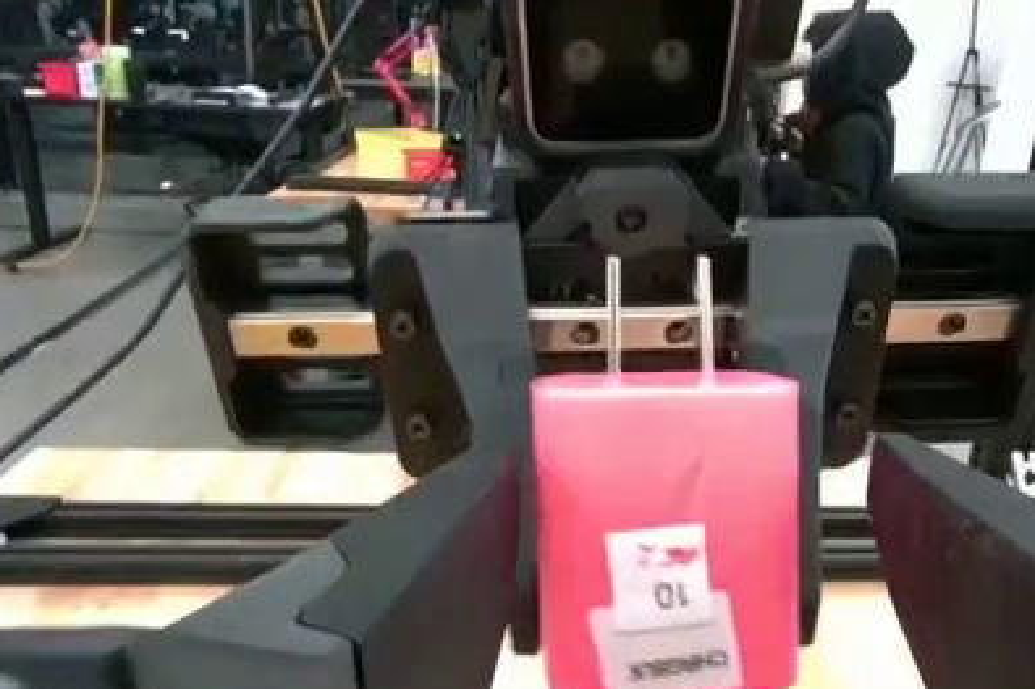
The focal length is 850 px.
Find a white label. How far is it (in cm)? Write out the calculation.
Pixel: (669, 664)
Edges: (597, 660), (735, 642)
Span in the image = √((735 − 597)² + (660 − 642)²) = 139 px
Real span ≈ 1.6 cm
Depth = focal length × real span ÷ span in the image = 850 × 1.6 ÷ 139 = 9.8 cm
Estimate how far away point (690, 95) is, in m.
0.178
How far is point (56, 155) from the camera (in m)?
4.352
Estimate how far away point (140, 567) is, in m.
0.576
